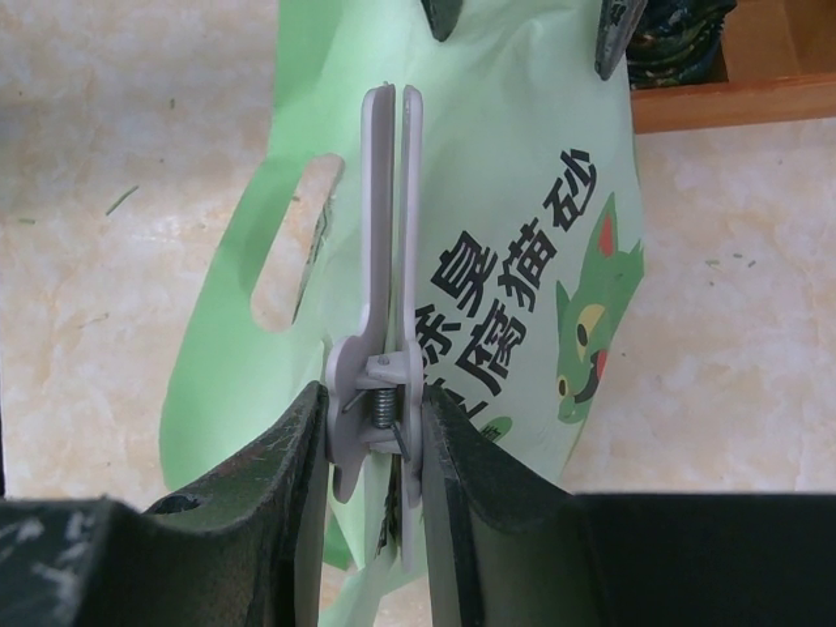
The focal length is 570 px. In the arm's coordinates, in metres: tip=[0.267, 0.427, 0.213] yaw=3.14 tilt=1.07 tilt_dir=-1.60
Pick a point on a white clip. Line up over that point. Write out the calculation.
White clip: pixel (374, 365)
Going straight down, the gripper lands at: (381, 395)
Error right in the image ≈ -0.003 m
Error up in the image ≈ 0.006 m
Image right, in the arm's axes = (cos(yaw), sin(yaw)) = (cos(3.14), sin(3.14)) = (-1.000, 0.002)
Image up, in the arm's axes = (-sin(yaw), cos(yaw)) = (-0.002, -1.000)
Move = error right × image right + error up × image up = -0.003 × (-1.000, 0.002) + 0.006 × (-0.002, -1.000) = (0.003, -0.006) m
New position = tip + move = (0.267, 0.427) + (0.003, -0.006) = (0.270, 0.421) m
Length of the move = √(0.003² + (-0.006)²) = 0.007 m
Lined up already (within 0.02 m)? 0.007 < 0.02, so yes
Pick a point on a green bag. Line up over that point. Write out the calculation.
Green bag: pixel (528, 277)
Going straight down, the gripper lands at: (381, 395)
Error right in the image ≈ 0.051 m
Error up in the image ≈ 0.043 m
Image right, in the arm's axes = (cos(yaw), sin(yaw)) = (cos(3.14), sin(3.14)) = (-1.000, 0.002)
Image up, in the arm's axes = (-sin(yaw), cos(yaw)) = (-0.002, -1.000)
Move = error right × image right + error up × image up = 0.051 × (-1.000, 0.002) + 0.043 × (-0.002, -1.000) = (-0.051, -0.043) m
New position = tip + move = (0.267, 0.427) + (-0.051, -0.043) = (0.216, 0.384) m
Length of the move = √((-0.051)² + (-0.043)²) = 0.067 m
Lined up already (within 0.02 m)? 0.067 ≥ 0.02, so no
